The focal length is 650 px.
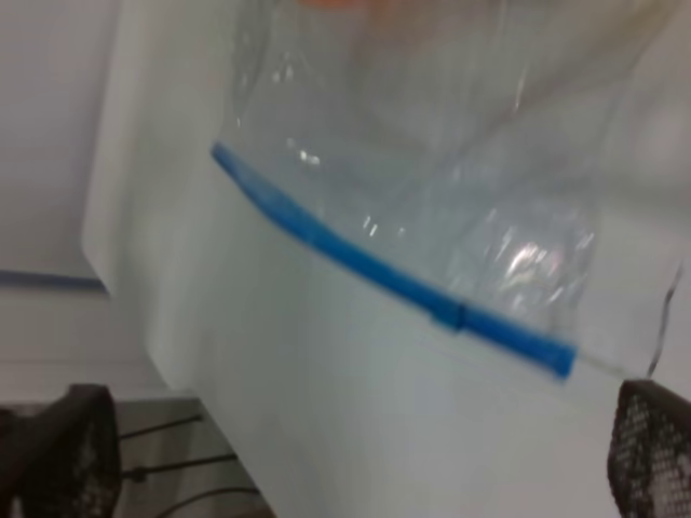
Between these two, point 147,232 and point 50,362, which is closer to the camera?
point 147,232

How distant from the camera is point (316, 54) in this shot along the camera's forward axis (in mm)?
448

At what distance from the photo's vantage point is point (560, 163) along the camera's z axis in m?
0.27

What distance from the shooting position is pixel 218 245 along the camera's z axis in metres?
0.54

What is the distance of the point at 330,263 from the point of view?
0.40 metres

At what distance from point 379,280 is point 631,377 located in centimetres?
15.3

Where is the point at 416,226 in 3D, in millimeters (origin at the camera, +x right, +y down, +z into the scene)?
(38, -19, 340)

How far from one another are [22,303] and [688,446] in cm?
137.6

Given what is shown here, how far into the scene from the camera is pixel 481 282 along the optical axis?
0.30m

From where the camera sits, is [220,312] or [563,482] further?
[220,312]

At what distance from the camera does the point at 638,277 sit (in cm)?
23.7

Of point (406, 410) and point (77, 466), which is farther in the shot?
point (406, 410)

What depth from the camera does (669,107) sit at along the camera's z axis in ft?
0.78

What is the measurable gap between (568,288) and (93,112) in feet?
2.72

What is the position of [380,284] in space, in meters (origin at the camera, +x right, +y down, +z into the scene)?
(0.021, 0.012, 0.359)

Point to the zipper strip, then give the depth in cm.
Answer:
[378, 275], 36.1 cm

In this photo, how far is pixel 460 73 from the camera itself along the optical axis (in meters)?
0.33

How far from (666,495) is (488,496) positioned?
7.42 inches
